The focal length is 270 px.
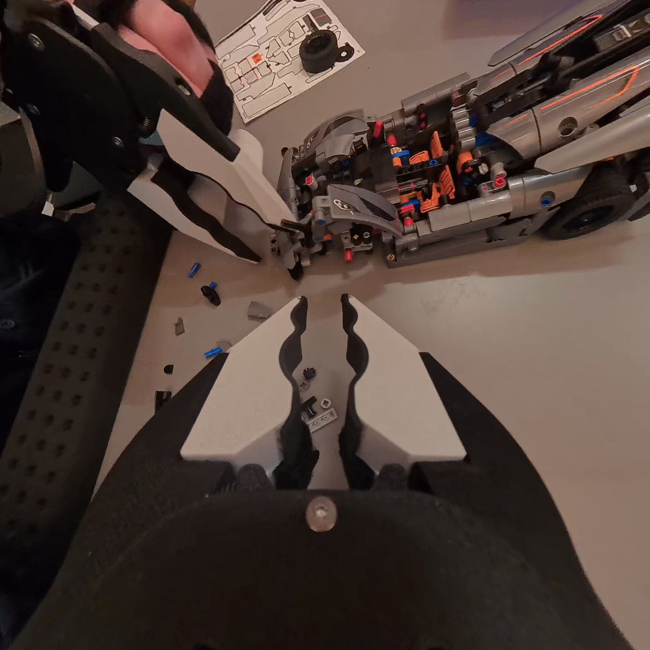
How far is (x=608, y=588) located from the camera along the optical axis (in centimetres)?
15.2

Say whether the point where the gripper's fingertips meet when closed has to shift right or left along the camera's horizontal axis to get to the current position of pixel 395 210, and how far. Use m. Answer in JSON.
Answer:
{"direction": "right", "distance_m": 0.048}

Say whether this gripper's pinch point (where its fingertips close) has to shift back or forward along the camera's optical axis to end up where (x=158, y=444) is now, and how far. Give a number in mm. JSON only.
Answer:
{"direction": "back", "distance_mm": 88}

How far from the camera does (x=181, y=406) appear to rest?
74 mm

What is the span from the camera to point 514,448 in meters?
0.065

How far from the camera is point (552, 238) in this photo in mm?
199

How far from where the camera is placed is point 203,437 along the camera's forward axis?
66mm

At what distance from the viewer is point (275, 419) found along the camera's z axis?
0.232 feet

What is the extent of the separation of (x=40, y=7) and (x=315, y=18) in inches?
12.78

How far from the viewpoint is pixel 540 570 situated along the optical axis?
0.152 ft

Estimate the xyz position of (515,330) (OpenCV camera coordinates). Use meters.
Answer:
(0.137, 0.004, 0.195)

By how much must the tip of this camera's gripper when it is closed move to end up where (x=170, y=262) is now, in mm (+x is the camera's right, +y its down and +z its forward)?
(-163, -51, 135)

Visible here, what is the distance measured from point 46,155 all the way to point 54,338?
0.173m

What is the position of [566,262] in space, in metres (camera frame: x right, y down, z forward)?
(0.175, -0.045, 0.198)

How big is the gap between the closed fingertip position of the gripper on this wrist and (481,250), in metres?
0.142

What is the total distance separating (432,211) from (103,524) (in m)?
0.208

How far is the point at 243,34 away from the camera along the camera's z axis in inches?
13.80

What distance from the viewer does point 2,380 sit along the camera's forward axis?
0.271 m

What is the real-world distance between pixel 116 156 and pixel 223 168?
2.64 inches

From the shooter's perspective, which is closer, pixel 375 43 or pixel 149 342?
pixel 149 342

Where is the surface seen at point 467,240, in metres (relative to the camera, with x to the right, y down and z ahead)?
(0.104, -0.062, 0.199)

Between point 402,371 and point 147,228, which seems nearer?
point 402,371

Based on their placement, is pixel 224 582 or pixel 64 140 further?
pixel 64 140

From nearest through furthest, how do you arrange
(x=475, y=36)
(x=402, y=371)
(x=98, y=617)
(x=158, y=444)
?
(x=98, y=617), (x=158, y=444), (x=402, y=371), (x=475, y=36)

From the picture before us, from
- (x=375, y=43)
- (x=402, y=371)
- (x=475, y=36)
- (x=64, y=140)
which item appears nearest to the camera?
(x=402, y=371)

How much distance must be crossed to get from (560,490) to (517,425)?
0.041 metres

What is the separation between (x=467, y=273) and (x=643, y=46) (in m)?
0.133
